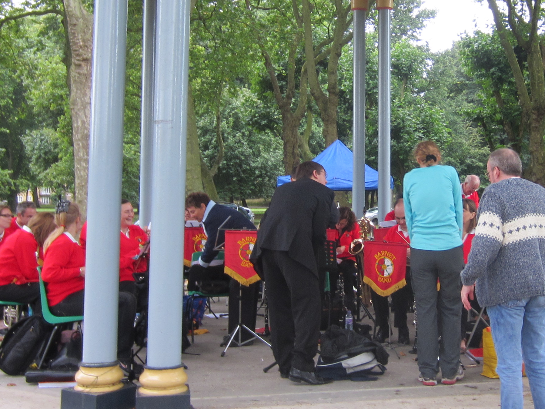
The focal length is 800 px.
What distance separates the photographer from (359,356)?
235 inches

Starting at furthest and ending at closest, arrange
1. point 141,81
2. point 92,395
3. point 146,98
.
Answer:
point 141,81 > point 146,98 > point 92,395

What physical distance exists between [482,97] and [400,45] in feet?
20.0

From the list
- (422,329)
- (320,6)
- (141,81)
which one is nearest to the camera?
(422,329)

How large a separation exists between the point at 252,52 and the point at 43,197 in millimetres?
41354

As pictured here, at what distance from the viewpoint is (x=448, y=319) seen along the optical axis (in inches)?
229

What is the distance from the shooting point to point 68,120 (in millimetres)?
27485

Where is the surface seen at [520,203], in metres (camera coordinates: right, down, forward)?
(1.41, 0.00, 4.45)

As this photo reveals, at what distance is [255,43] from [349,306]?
17.7 meters

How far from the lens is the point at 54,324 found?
6.50m

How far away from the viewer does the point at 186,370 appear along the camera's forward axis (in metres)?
6.07

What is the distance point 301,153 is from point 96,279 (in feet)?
74.2

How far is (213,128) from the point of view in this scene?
34863mm

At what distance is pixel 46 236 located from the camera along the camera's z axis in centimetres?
692

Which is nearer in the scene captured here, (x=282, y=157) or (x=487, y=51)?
(x=487, y=51)

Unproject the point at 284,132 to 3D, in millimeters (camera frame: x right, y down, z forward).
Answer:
(391, -2202, 24366)

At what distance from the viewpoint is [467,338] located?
279 inches

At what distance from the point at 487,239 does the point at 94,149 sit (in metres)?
2.38

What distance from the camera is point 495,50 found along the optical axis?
26.2m

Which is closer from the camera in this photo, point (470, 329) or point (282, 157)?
point (470, 329)

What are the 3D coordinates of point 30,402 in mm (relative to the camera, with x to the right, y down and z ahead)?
(-1495, 1224, 5453)

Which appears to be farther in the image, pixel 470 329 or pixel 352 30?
pixel 352 30

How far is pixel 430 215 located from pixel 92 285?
232cm
